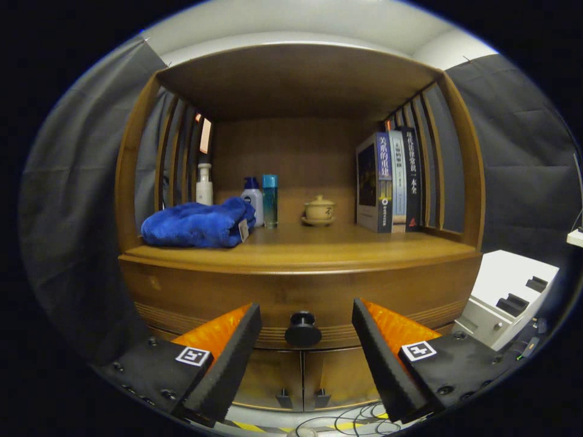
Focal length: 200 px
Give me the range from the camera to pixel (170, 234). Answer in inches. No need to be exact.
10 in

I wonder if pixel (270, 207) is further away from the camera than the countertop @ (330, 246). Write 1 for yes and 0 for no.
1

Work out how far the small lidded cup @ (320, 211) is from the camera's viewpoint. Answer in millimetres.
484 mm

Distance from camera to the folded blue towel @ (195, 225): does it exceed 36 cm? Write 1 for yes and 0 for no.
0

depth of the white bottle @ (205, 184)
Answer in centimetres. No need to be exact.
48 cm

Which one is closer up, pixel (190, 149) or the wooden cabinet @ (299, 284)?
the wooden cabinet @ (299, 284)

